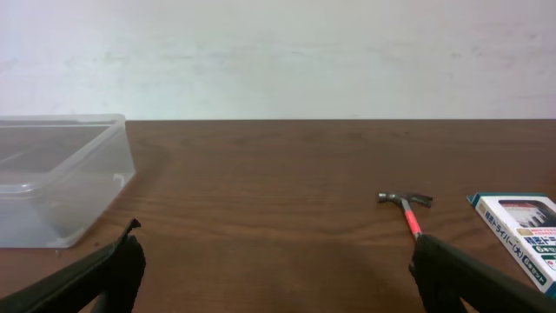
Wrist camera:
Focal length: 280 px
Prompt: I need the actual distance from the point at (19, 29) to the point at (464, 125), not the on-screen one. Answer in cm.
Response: 92.1

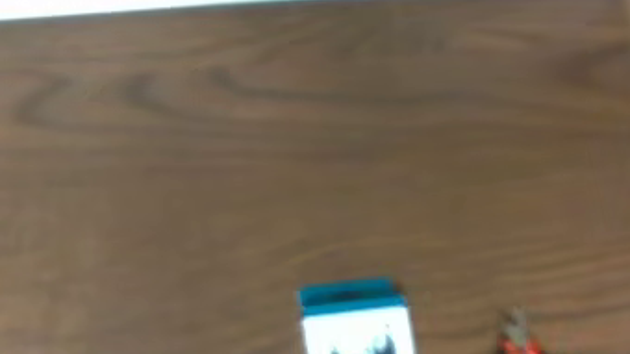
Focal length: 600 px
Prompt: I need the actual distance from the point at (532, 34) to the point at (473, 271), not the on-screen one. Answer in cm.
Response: 23.4

